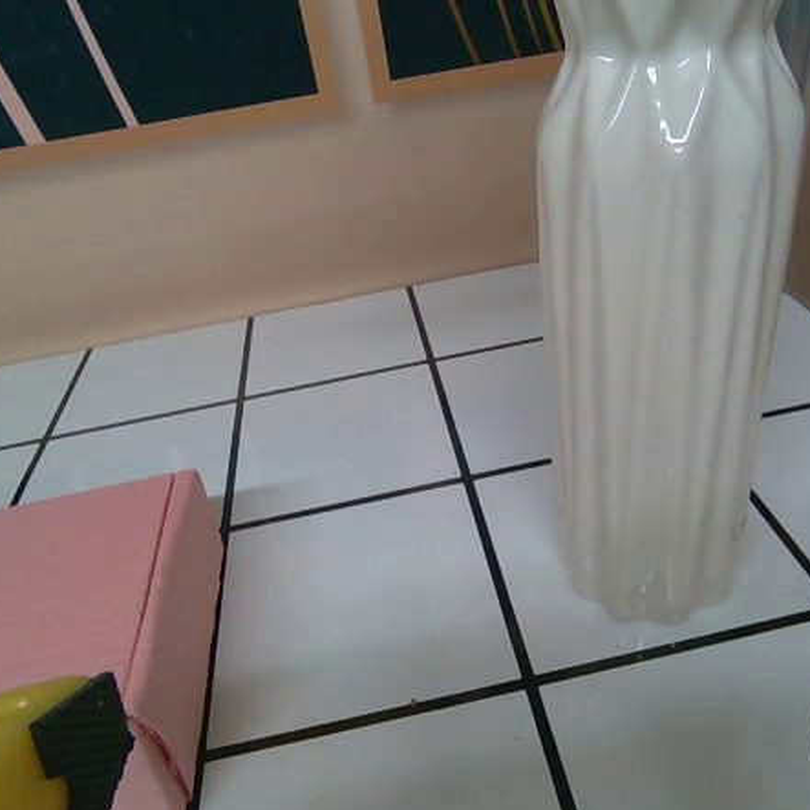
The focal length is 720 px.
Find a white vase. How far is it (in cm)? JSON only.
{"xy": [671, 127], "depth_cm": 14.1}
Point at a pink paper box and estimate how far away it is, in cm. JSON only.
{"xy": [99, 580], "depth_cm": 21.2}
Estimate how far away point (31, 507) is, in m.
0.245
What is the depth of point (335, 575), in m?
0.262
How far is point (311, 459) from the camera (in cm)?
32.0
